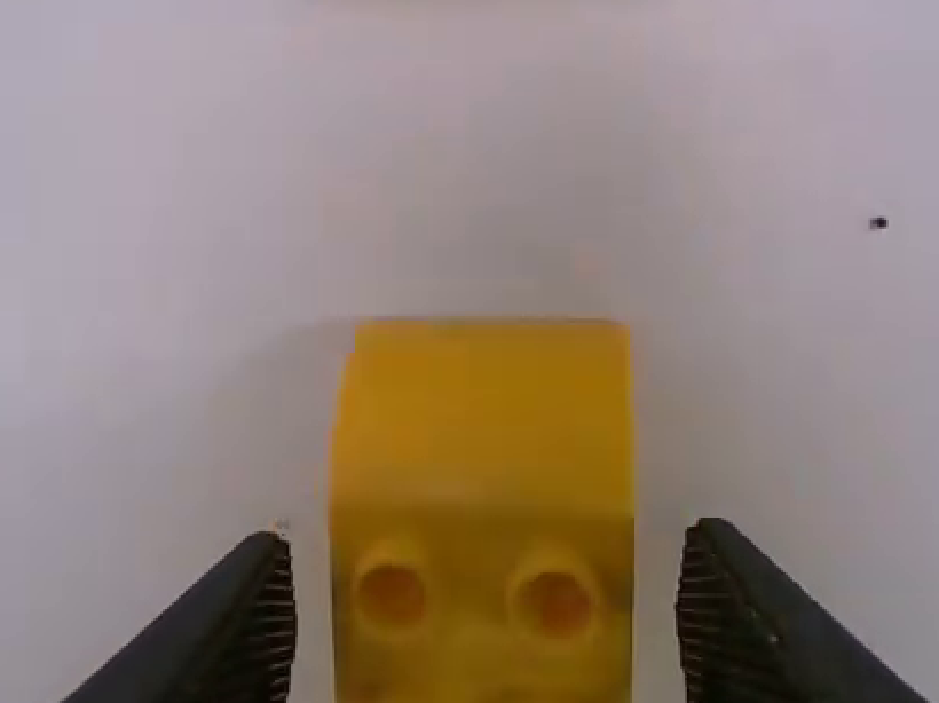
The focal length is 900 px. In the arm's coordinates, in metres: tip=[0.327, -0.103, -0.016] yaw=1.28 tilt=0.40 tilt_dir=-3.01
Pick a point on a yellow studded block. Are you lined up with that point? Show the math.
Yellow studded block: pixel (484, 449)
Spot straight below the gripper: (489, 575)
Gap right in the picture ≈ 0.001 m
Gap up in the picture ≈ 0.015 m
Picture right, in the arm's axes = (cos(yaw), sin(yaw)) = (cos(1.28), sin(1.28)) = (0.287, 0.958)
Picture up, in the arm's axes = (-sin(yaw), cos(yaw)) = (-0.958, 0.287)
Move = gap right × picture right + gap up × picture up = 0.001 × (0.287, 0.958) + 0.015 × (-0.958, 0.287) = (-0.014, 0.005) m
Target = tip + move = (0.327, -0.103) + (-0.014, 0.005) = (0.313, -0.098) m
Length of the move = √((-0.014)² + 0.005²) = 0.015 m
Lined up (within 0.02 m)? 0.015 < 0.02, so yes
